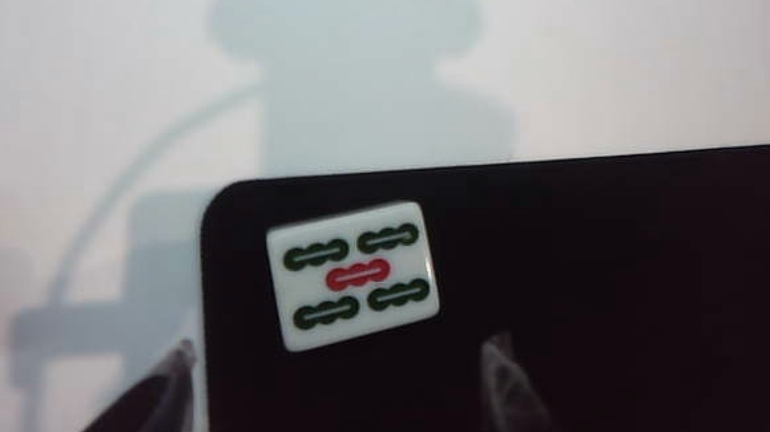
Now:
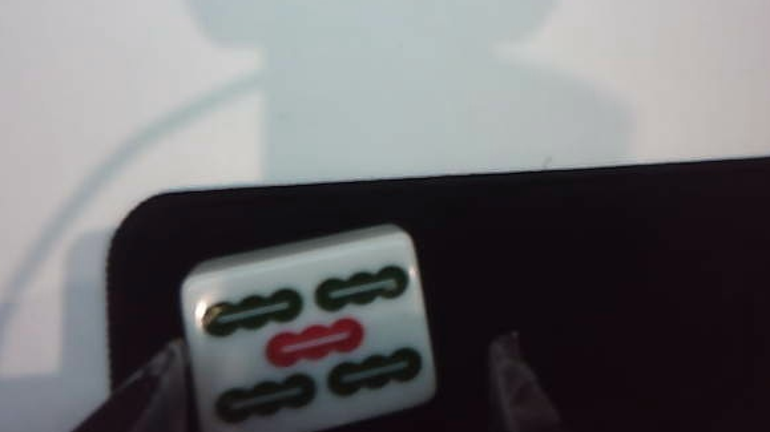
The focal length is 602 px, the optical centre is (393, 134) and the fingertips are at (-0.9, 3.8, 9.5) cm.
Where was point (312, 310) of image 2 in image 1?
[355, 253]
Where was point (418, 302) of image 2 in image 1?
[425, 248]
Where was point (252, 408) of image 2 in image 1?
[317, 319]
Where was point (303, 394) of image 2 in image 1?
[351, 309]
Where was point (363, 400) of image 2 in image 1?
[392, 313]
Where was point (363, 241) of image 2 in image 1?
[387, 208]
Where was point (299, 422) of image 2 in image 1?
[350, 328]
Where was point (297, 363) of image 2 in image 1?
[346, 288]
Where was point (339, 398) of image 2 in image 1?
[376, 312]
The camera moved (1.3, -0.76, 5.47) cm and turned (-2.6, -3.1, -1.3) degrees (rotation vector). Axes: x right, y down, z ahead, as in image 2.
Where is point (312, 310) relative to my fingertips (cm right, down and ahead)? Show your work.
Same point in image 1: (355, 253)
Lens distortion: small
Without the rotation = (355, 253) rotated by (2.6, 3.1, 1.3) degrees = (385, 224)
Shift in y = 224 - 310 = -86 px
Pixels from centre = 224 - 134 = 90 px
Depth = (focal length * move down - pixels from centre * move ahead) / shift = (602 * (-0.76) - 90 * 5.47) / (-86) = (-457.52 - 492.3) / (-86) = -949.82 / (-86) = 11.0 cm
Right of the camera = (x - centre x) * depth / focal length = (312 - 393) * 11.0 / 602 = -1.5 cm
Down from the camera = (y - centre y) * depth / focal length = (310 - 134) * 11.0 / 602 = 3.2 cm
Offset = (right, down, depth) - fingertips = (-1.5, 3.2, 11.0) - (-0.9, 3.8, 9.5) = (-0.6, -0.6, 1.5) cm
If I closed now, would that point be between the fingertips? no
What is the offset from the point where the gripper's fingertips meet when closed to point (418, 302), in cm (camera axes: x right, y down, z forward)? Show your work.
Same point in image 1: (425, 248)
Lens distortion: small
Without the rotation = (425, 248) rotated by (2.6, 3.1, 1.3) degrees = (455, 221)
Shift in y = 221 - 302 = -81 px
Pixels from centre = 221 - 134 = 87 px
Depth = (focal length * move down - pixels from centre * move ahead) / shift = (602 * (-0.76) - 87 * 5.47) / (-81) = (-457.52 - 475.89) / (-81) = -933.41 / (-81) = 11.5 cm
Right of the camera = (x - centre x) * depth / focal length = (418 - 393) * 11.5 / 602 = 0.5 cm
Down from the camera = (y - centre y) * depth / focal length = (302 - 134) * 11.5 / 602 = 3.2 cm
Offset = (right, down, depth) - fingertips = (0.5, 3.2, 11.5) - (-0.9, 3.8, 9.5) = (1.4, -0.6, 2.0) cm
If I closed now, would that point be between the fingertips? no
